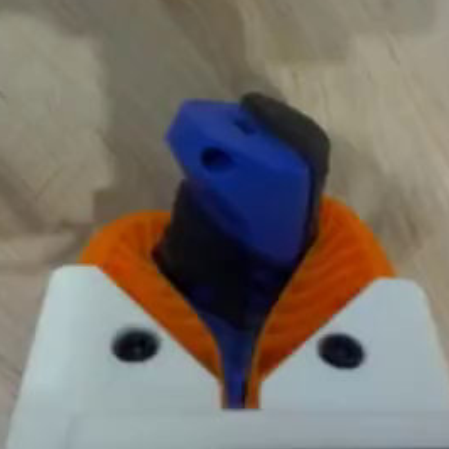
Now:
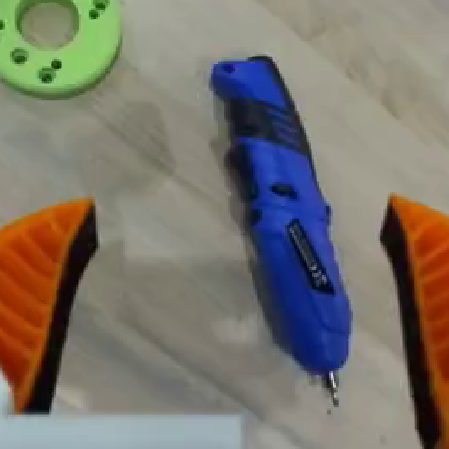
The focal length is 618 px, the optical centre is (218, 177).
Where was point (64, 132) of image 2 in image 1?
out of view
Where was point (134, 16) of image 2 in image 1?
out of view
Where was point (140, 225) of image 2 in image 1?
out of view
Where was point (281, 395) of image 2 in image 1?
out of view
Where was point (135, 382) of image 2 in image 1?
out of view
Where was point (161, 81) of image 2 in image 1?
out of view
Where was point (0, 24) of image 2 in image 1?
out of view
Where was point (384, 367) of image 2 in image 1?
out of view
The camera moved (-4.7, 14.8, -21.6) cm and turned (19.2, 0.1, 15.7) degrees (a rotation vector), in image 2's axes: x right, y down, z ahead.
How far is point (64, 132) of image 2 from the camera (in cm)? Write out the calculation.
Same point in image 1: out of view, so can't triangulate
Depth by eye ~ 39.4 cm
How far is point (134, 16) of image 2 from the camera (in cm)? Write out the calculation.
Same point in image 1: out of view, so can't triangulate
Depth by eye ~ 41.2 cm
